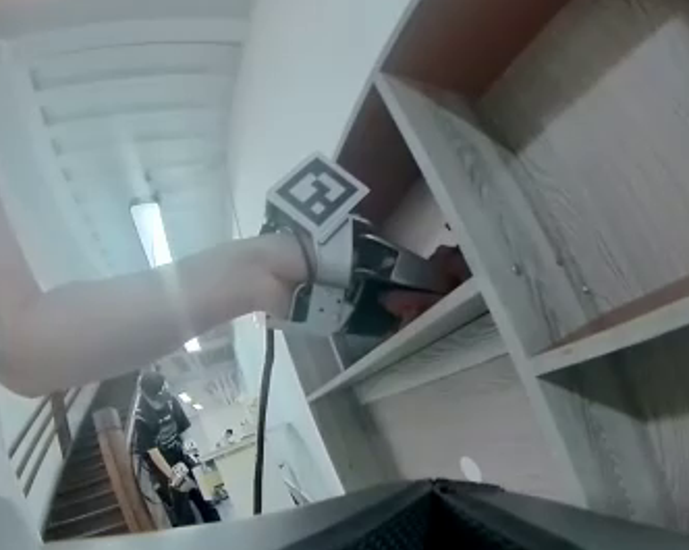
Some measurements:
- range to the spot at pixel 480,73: 29 centimeters
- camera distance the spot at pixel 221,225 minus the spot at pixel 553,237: 266 centimeters
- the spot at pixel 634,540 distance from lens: 4 centimeters
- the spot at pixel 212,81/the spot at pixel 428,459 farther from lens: the spot at pixel 212,81
